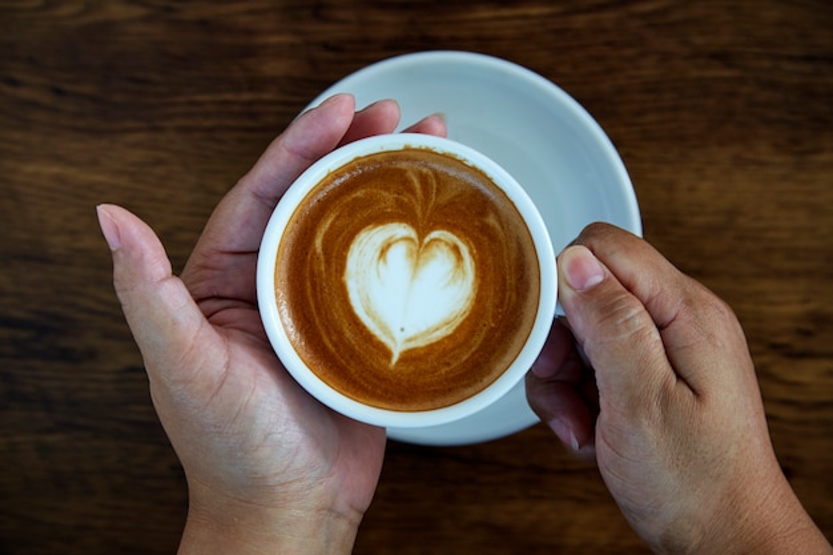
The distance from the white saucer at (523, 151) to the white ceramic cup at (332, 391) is 5.0 inches.
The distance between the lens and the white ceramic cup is 14.5 inches.
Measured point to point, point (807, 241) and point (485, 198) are 5.6 inches apart.
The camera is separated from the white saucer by 17.0 inches.
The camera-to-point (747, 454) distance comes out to 14.3 inches.
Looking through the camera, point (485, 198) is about 15.0 inches away.
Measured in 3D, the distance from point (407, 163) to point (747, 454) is 5.8 inches.
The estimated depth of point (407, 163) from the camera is 15.2 inches.
